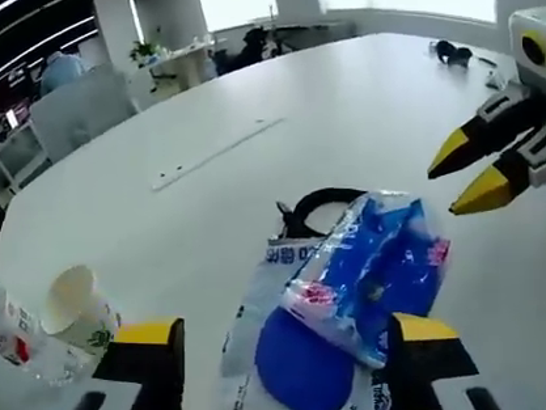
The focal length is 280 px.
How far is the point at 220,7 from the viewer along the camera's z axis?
3.267 m

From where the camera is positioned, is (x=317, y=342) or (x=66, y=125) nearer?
(x=317, y=342)

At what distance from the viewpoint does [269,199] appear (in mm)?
359

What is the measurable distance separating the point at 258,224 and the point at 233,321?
125 millimetres

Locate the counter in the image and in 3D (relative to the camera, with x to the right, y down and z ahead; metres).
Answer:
(355, 117), at (0.162, -0.172, 0.509)

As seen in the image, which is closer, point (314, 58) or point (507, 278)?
point (507, 278)

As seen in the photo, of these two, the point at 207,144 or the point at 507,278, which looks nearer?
the point at 507,278

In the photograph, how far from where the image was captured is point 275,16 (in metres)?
2.725

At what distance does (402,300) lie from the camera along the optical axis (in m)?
0.193

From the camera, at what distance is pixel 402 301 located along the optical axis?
0.192 m

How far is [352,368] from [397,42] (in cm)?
152.0

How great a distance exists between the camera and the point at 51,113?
2.730 ft

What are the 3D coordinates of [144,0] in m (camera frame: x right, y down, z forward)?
(-2.891, -4.550, 4.449)

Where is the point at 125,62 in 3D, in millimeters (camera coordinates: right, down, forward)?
(-2908, -2782, 4343)

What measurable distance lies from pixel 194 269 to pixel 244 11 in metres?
3.831

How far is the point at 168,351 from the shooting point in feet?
0.269

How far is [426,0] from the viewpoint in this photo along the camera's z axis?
4.994 feet

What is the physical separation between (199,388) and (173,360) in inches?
5.80
